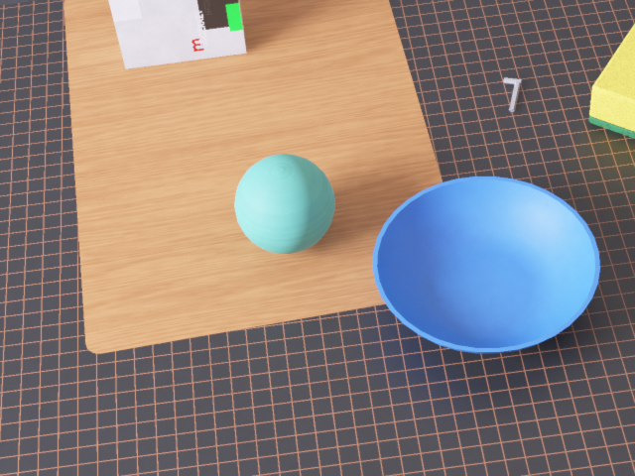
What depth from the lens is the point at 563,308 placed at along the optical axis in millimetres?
908

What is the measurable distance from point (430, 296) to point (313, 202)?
0.100m

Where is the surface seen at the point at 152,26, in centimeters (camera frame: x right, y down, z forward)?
(-12.7, -16.3, 107.6)

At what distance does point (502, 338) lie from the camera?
90.6 cm

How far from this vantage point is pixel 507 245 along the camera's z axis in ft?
3.145

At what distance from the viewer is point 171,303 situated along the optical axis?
0.954 metres

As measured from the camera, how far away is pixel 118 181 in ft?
3.380

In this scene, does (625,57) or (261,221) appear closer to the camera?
(261,221)

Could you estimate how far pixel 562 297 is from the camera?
918mm

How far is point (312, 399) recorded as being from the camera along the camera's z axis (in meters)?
0.896

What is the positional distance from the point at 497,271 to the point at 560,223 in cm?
5.3

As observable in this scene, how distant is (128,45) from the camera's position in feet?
3.570

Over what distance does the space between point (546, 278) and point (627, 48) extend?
0.668ft

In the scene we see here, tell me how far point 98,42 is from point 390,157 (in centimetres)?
27.2

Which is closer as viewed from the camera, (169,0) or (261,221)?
(261,221)

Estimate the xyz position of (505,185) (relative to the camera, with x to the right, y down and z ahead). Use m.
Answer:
(0.129, -0.036, 0.957)
